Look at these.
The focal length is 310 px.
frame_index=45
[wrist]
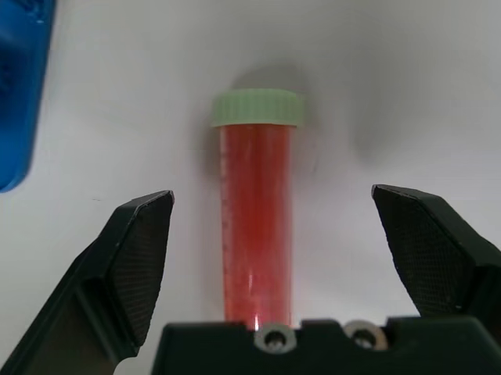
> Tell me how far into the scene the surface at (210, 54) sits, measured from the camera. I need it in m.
~0.125 meters
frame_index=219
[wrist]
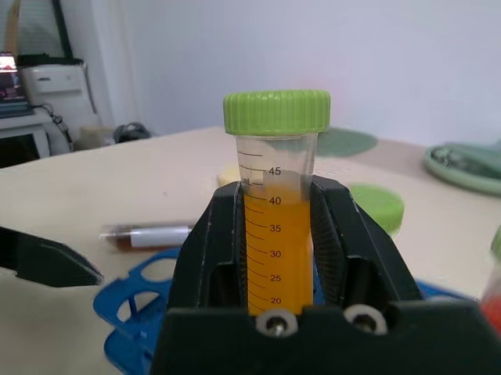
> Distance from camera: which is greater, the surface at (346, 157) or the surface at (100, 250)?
the surface at (346, 157)
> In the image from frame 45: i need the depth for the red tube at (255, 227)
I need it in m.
~0.108 meters
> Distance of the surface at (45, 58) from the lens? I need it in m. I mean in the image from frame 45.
~0.129 meters
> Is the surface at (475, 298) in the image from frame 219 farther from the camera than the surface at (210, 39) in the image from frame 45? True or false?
true
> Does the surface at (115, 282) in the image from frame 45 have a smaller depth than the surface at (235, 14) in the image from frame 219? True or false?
true
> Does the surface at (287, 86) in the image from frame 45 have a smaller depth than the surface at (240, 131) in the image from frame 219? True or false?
false
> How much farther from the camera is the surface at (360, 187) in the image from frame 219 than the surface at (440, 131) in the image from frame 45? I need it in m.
0.027 meters
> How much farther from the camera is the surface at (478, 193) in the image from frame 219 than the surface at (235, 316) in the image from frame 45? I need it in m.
0.308 meters
